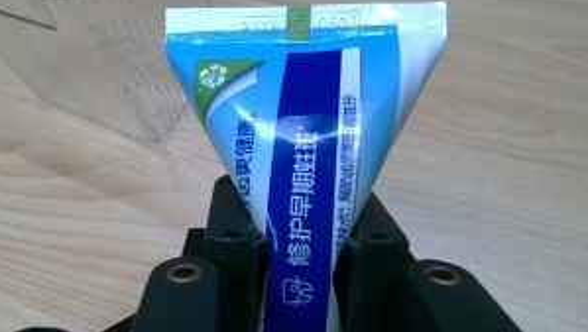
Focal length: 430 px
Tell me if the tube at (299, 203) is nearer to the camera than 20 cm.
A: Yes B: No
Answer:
A
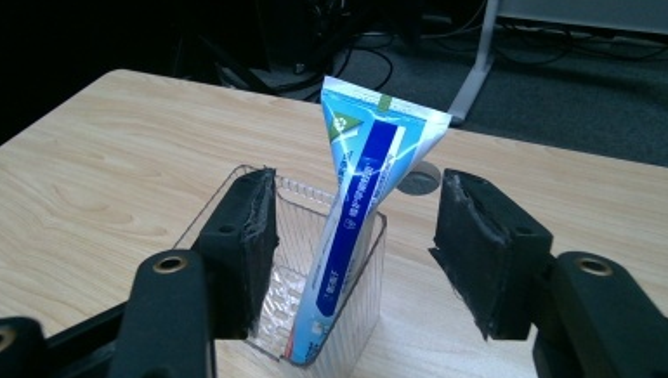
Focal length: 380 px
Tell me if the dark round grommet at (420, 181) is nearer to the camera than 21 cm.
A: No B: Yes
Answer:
A
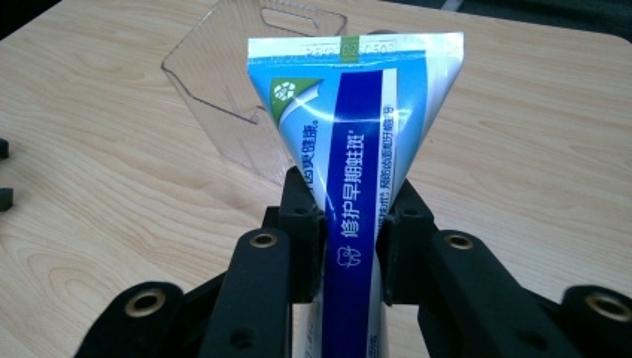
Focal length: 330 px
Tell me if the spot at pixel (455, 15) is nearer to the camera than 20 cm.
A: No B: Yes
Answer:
A
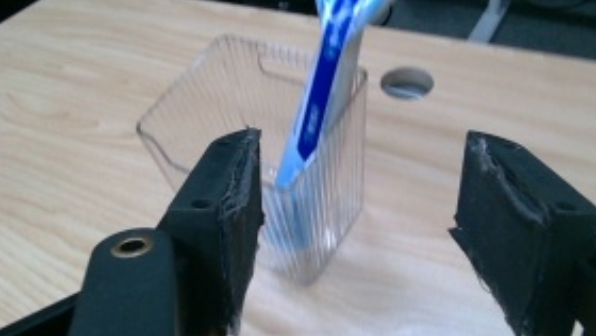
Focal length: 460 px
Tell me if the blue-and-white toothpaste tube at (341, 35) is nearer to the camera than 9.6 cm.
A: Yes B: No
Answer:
B
